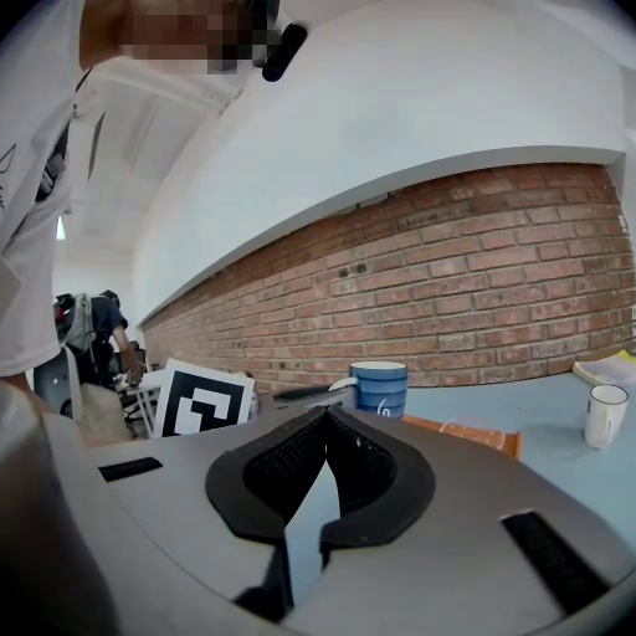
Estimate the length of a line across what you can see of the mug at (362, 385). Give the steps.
Actual span ≈ 8.6 cm
Edge pixels: (335, 382), (407, 391)
Span in pixels = √((407 − 335)² + (391 − 382)²) = 73 px
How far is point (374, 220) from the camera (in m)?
0.604
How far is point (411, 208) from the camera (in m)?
0.538
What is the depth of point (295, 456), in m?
0.075
